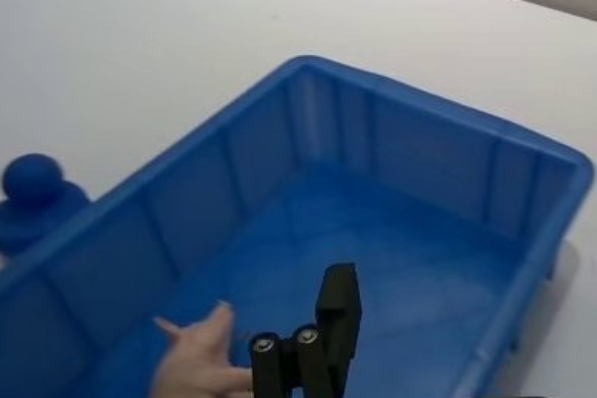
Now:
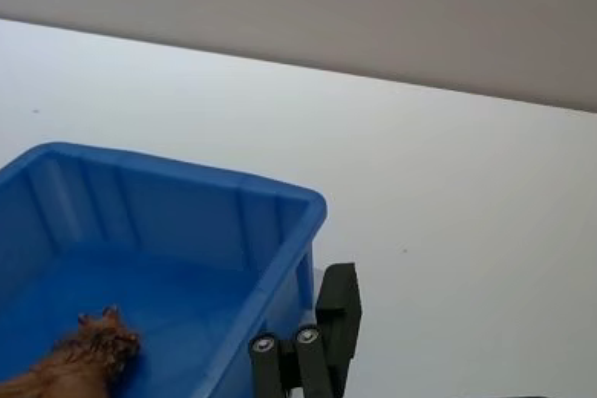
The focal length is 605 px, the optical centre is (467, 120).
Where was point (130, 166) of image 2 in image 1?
[385, 92]
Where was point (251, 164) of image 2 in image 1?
[481, 104]
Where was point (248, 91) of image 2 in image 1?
[476, 23]
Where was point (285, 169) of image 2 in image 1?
[516, 115]
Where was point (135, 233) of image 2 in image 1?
[373, 162]
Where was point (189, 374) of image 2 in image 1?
[424, 325]
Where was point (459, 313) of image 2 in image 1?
out of view
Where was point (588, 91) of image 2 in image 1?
out of view
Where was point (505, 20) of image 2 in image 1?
out of view
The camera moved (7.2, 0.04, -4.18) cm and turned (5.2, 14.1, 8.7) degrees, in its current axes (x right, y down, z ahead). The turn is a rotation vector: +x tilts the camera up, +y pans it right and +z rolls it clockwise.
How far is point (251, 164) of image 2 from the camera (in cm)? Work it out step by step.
In image 1: (481, 104)
Lens distortion: small
Without the rotation = (481, 104) rotated by (-5.2, -14.1, -8.7) degrees = (332, 169)
Shift in x = 332 - 251 = 81 px
Pixels from centre = 332 - 467 = -135 px
Depth = (focal length * move right - pixels from centre * move ahead) / shift = (605 * 7.2 - (-135) * (-4.18)) / 81 = (4356 - 564.3) / 81 = 3791.7 / 81 = 46.8 cm
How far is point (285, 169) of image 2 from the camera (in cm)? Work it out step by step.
In image 1: (516, 115)
Lens distortion: small
Without the rotation = (516, 115) rotated by (-5.2, -14.1, -8.7) degrees = (369, 174)
Shift in x = 369 - 285 = 84 px
Pixels from centre = 369 - 467 = -98 px
Depth = (focal length * move right - pixels from centre * move ahead) / shift = (605 * 7.2 - (-98) * (-4.18)) / 84 = (4356 - 409.64) / 84 = 3946.36 / 84 = 47.0 cm
